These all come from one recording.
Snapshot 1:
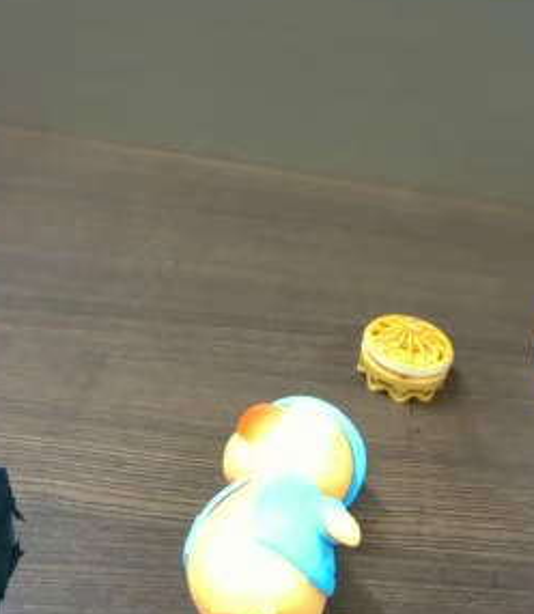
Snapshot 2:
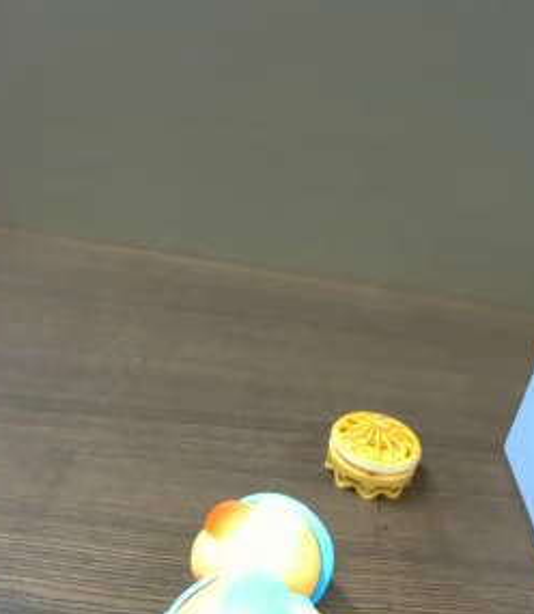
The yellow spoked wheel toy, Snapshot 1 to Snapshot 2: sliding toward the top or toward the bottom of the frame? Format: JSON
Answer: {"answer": "toward the bottom"}
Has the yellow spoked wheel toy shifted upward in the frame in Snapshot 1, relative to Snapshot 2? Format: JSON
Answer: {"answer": "yes"}
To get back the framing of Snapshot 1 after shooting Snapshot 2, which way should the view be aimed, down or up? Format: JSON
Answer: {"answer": "down"}
